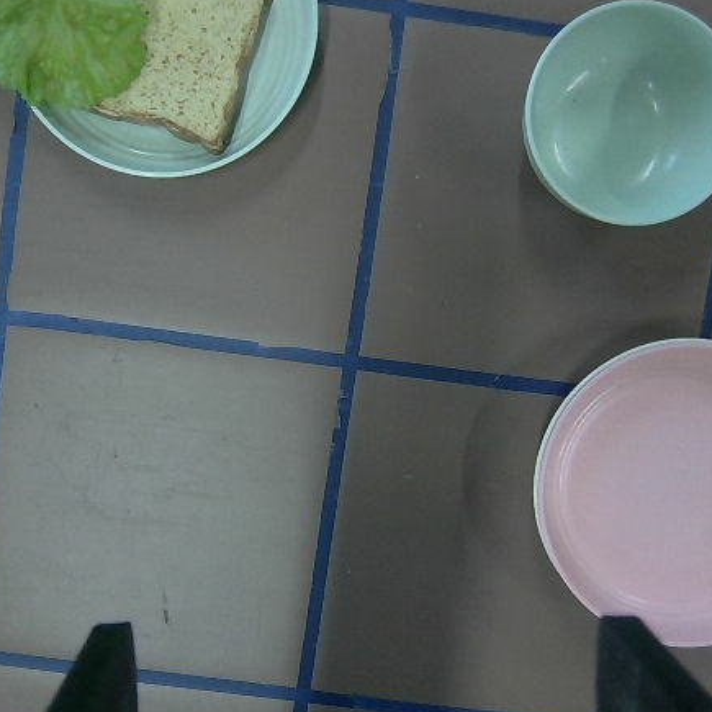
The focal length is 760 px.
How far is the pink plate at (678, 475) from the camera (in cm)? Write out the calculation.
Real span ≈ 20.9 cm
Opposite edges: (678, 339), (678, 645)
Span in the image = 645 − 339 = 306 px
Distance = focal length × real span ÷ span in the image = 760 × 20.9 ÷ 306 = 51.9 cm
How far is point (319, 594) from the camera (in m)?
0.535
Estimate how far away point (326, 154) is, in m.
0.516
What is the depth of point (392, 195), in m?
0.518
